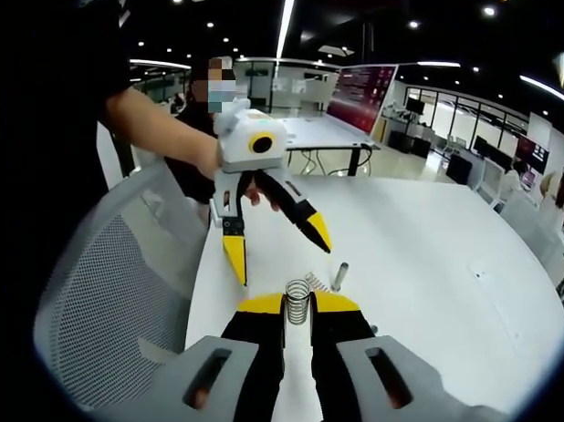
From the camera's point of view, is the spot at (195, 278) or the spot at (388, 149) farther away? Tell me briefly.
=> Probably the spot at (388, 149).
Guess how far the spot at (235, 101) is from the lens. Tell me briefly.
=> Roughly 0.189 meters from the viewpoint.
Say the depth of the spot at (425, 170). Tell me briefly.
=> Roughly 3.307 meters from the viewpoint.
The spot at (184, 228) and the spot at (139, 261): which is further from the camera? Tell me briefly.
=> The spot at (184, 228), I'd say.
